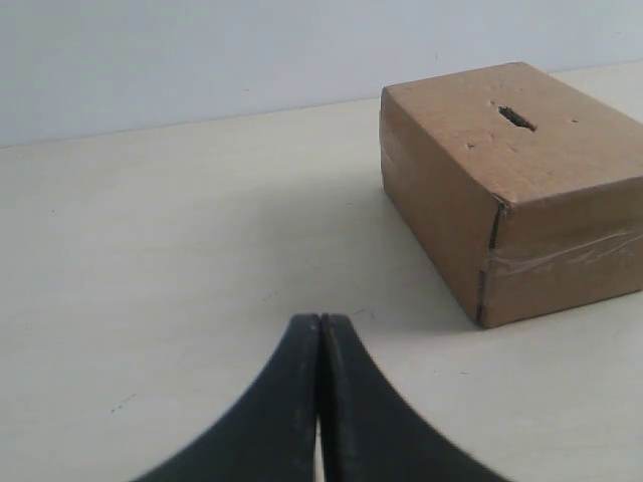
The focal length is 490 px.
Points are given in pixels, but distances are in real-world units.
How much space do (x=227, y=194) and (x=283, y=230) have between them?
0.094 metres

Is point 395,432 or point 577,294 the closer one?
point 395,432

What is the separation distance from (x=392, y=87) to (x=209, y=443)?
390 mm

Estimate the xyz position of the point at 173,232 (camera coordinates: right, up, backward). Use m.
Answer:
(-0.136, -0.013, -0.459)

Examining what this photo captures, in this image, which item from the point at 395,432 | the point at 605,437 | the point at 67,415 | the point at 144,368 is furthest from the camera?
the point at 144,368

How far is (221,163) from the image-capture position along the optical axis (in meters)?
0.563

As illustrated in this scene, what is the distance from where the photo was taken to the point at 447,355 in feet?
1.044

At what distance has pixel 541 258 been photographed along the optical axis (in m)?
0.297

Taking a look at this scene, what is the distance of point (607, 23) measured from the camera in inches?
26.30

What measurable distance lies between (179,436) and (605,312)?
28.5cm

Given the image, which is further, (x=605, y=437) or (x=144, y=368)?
(x=144, y=368)

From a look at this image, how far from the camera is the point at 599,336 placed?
32.0 centimetres

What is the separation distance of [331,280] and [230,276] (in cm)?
8.3

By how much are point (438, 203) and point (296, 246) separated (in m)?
0.134

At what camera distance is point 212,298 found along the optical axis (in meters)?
0.382

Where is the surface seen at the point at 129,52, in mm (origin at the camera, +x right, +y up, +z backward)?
(-229, 200, -600)

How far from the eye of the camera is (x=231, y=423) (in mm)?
72

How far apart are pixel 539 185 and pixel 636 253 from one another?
0.314ft

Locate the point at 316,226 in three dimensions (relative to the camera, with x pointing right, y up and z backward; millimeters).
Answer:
(-2, -7, -448)

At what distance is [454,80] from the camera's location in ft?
1.384

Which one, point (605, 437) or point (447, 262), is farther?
point (447, 262)

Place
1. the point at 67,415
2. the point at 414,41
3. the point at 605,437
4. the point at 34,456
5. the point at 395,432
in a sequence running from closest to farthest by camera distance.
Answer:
the point at 395,432
the point at 605,437
the point at 34,456
the point at 67,415
the point at 414,41

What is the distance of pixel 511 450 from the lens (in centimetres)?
26.4
